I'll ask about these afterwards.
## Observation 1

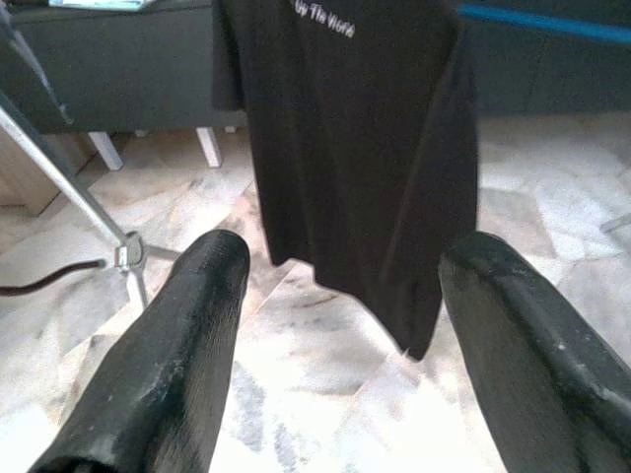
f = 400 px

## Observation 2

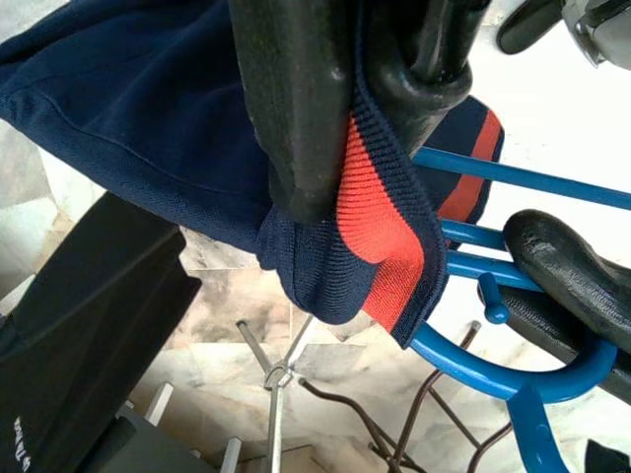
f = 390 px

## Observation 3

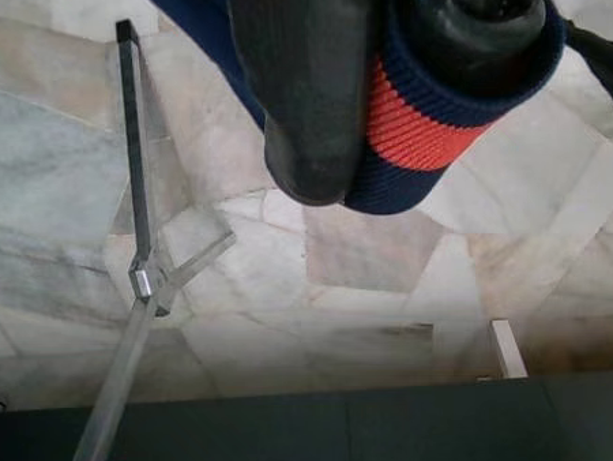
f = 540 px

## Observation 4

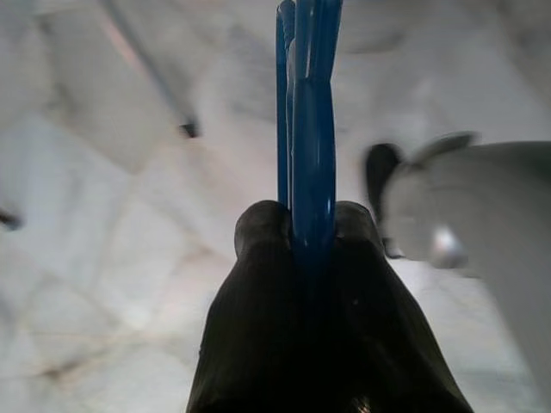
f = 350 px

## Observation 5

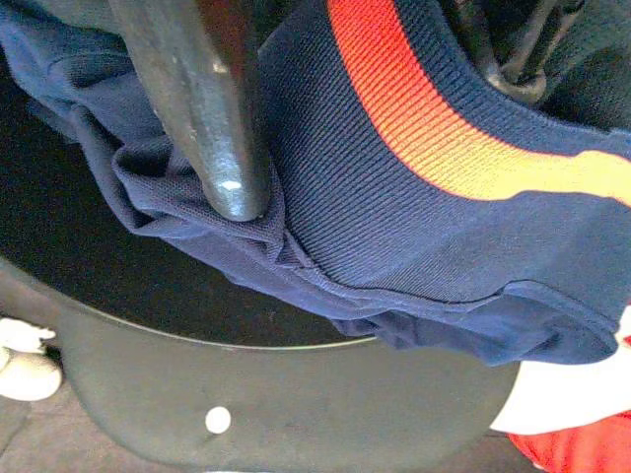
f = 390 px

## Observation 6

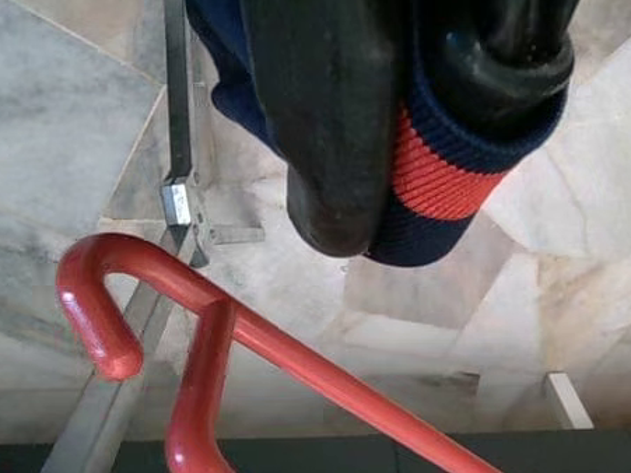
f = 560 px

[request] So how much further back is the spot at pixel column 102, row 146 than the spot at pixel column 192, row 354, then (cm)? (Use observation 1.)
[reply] 128 centimetres
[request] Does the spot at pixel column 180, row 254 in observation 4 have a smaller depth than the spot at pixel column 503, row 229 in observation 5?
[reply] no
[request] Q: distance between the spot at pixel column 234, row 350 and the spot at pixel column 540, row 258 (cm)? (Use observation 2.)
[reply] 117 centimetres
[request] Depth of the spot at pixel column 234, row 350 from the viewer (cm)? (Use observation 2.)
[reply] 119 centimetres
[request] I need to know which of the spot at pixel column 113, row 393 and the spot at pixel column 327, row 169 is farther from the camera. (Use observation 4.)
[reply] the spot at pixel column 113, row 393
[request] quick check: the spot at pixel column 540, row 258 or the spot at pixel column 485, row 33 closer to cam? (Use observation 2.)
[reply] the spot at pixel column 540, row 258
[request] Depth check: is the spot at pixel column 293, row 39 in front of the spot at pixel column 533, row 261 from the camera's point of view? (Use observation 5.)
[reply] yes
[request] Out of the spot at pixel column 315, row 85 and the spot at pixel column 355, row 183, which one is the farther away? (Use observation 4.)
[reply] the spot at pixel column 355, row 183
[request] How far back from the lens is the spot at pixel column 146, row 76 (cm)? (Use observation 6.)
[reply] 72 centimetres
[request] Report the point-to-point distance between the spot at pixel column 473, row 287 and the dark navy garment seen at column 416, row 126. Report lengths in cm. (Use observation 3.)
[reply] 113 centimetres
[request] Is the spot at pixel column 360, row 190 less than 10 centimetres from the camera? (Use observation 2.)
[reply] yes
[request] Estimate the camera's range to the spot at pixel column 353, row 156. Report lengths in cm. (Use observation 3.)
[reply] 8 centimetres
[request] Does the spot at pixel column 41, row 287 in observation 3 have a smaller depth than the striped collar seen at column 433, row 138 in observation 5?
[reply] no
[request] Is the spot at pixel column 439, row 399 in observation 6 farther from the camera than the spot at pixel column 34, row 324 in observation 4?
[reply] yes
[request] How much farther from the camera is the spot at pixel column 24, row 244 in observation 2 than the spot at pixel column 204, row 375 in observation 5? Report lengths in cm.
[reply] 74 centimetres
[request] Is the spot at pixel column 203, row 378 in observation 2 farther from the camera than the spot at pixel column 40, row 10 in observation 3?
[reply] yes
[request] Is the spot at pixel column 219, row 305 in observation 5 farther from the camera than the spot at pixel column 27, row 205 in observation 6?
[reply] no
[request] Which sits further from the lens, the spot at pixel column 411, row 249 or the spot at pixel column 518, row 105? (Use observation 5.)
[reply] the spot at pixel column 411, row 249
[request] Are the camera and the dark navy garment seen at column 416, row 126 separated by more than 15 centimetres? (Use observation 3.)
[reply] no
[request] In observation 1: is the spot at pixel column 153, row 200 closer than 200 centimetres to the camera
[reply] yes
